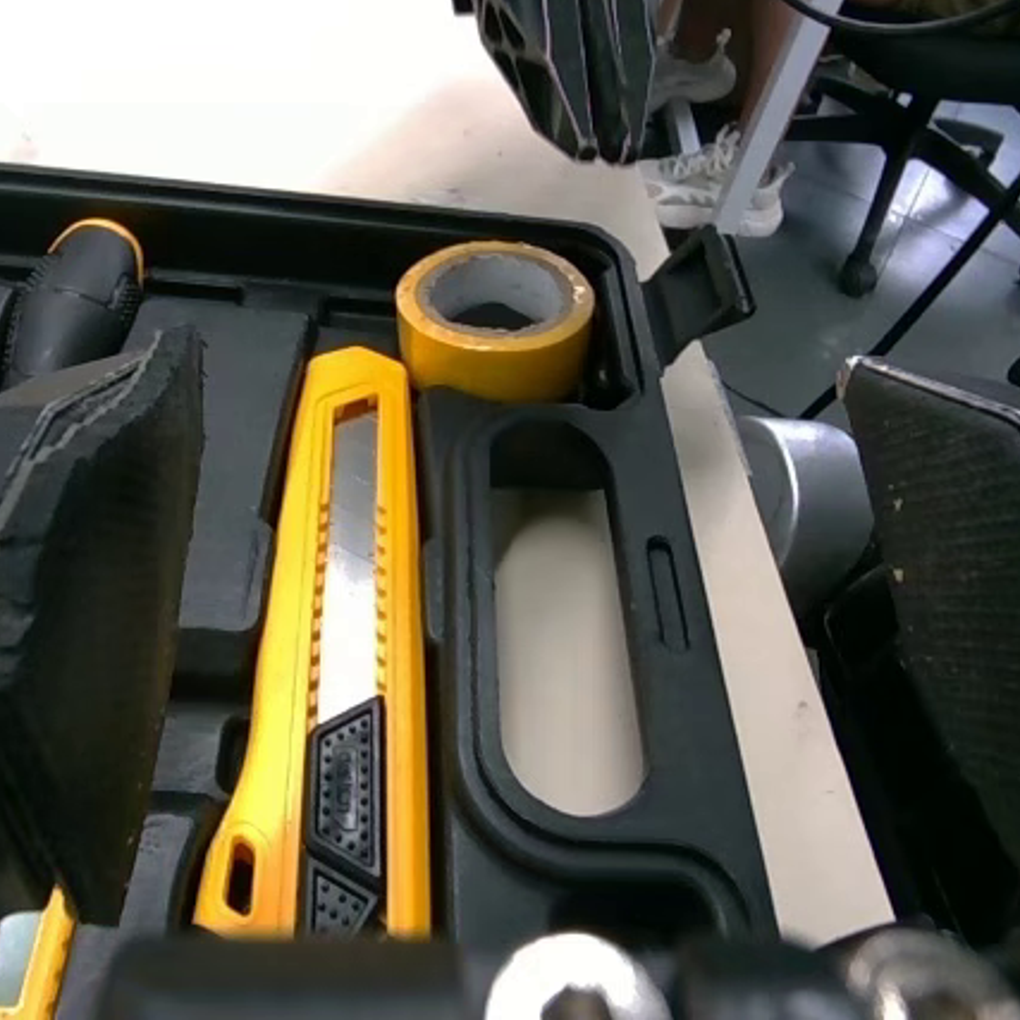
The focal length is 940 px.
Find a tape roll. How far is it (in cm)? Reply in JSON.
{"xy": [498, 309], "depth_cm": 23.2}
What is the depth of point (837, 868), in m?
0.172
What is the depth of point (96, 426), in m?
0.070
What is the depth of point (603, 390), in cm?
22.3
